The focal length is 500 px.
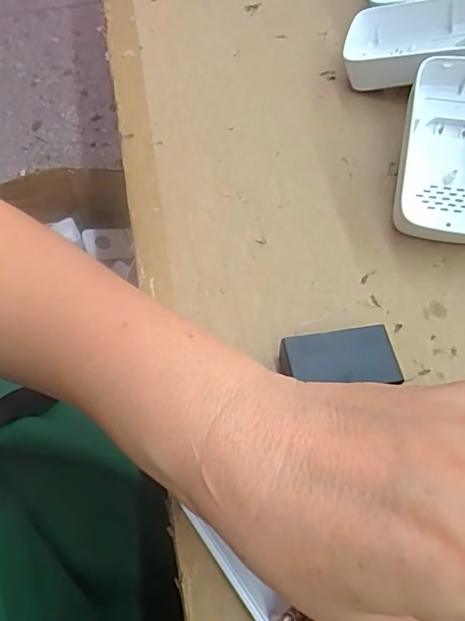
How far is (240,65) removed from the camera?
1.111 ft

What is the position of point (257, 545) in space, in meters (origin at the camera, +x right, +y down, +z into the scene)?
(0.007, 0.067, 0.143)

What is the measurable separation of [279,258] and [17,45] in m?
1.486

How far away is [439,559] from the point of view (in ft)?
0.404

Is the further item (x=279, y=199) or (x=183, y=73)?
(x=183, y=73)

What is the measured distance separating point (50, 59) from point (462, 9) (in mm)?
1351

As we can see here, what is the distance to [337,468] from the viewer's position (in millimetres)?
140

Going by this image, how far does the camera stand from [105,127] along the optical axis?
4.168 ft

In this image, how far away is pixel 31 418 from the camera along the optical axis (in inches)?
13.47

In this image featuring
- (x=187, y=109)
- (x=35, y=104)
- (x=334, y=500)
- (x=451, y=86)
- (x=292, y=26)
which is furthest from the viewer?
(x=35, y=104)

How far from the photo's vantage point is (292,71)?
0.331 metres

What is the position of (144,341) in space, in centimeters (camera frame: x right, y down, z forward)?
(-3.1, 1.1, 17.5)

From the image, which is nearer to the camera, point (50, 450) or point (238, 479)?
point (238, 479)

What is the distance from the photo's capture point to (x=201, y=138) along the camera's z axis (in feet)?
1.006

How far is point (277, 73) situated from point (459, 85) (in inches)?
4.54

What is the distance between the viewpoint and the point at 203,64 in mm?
336

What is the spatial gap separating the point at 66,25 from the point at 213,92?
1.404 metres

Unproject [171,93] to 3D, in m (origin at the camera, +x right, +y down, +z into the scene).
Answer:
(-0.040, -0.141, 0.323)

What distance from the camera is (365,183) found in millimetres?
291

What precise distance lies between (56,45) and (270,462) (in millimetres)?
1564

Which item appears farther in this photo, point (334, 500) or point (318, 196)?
point (318, 196)

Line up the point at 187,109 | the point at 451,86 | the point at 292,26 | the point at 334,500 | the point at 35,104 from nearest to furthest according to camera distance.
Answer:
the point at 334,500 < the point at 451,86 < the point at 187,109 < the point at 292,26 < the point at 35,104

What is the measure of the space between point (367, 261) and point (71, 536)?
277mm
